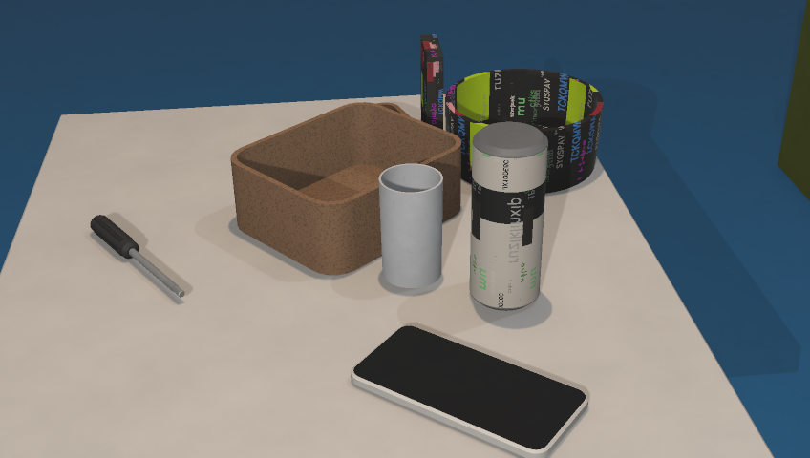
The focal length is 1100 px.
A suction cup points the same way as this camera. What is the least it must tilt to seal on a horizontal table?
around 60°
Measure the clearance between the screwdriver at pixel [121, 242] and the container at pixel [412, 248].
around 15.3 cm
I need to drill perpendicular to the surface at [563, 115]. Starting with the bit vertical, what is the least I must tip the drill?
around 86°
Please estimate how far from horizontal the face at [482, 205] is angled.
around 90°
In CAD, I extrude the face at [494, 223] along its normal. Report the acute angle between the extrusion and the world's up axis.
around 90°
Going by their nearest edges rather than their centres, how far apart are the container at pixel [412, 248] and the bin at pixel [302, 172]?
around 1.1 cm
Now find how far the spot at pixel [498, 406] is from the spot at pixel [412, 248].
around 16.5 cm
